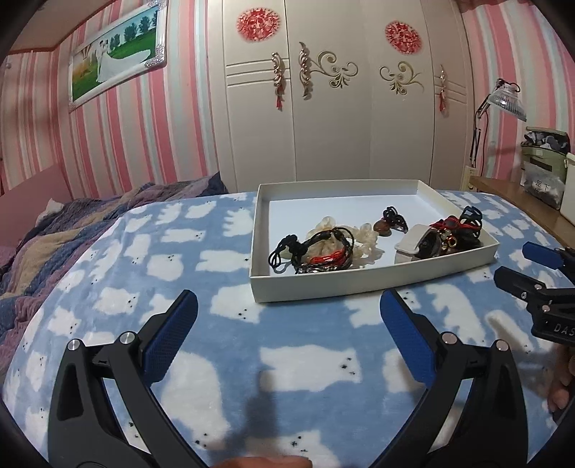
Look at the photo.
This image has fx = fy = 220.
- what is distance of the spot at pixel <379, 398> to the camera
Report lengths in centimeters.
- roughly 11.2 centimeters
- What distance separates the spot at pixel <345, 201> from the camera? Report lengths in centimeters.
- roughly 39.6 centimeters
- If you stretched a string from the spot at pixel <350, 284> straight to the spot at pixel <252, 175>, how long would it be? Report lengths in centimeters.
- roughly 101.1 centimeters
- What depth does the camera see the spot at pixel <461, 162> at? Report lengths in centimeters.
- roughly 104.6 centimeters
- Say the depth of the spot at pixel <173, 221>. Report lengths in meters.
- roughly 0.355 meters
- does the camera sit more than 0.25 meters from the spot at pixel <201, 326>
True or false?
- false
